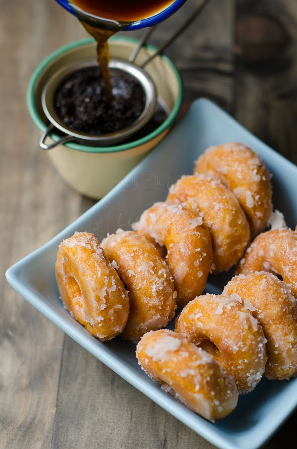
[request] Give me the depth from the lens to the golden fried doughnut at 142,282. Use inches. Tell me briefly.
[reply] The golden fried doughnut at 142,282 sits about 16.8 in away.
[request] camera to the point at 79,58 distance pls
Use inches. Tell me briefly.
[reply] It's roughly 21.1 in from the lens.
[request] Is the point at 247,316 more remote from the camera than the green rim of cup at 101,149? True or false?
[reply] False.
